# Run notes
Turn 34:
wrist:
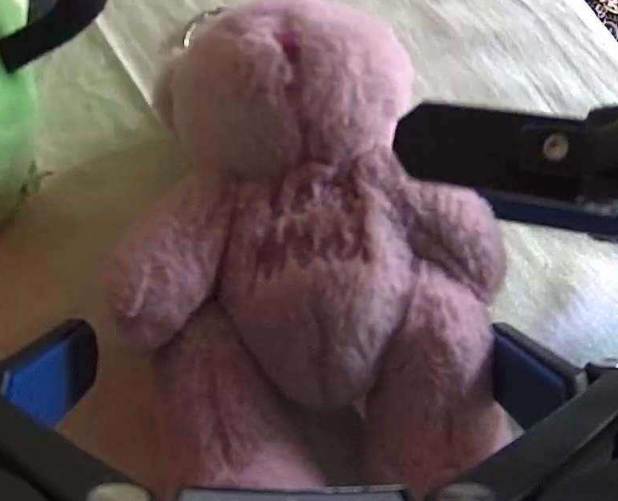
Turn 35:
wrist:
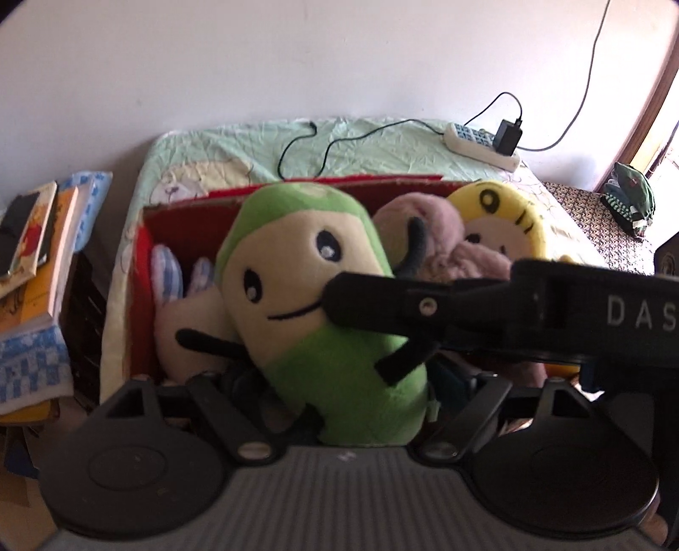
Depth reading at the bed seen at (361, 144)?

Estimated at 52.0 centimetres.

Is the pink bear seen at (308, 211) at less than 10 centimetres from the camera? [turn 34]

no

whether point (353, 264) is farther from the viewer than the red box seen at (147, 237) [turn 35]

no

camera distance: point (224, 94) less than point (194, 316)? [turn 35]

no

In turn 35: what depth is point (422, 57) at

Point (422, 57) sits about 51.0 centimetres away.

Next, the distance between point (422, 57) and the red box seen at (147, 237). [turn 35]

Just about 60.8 centimetres.

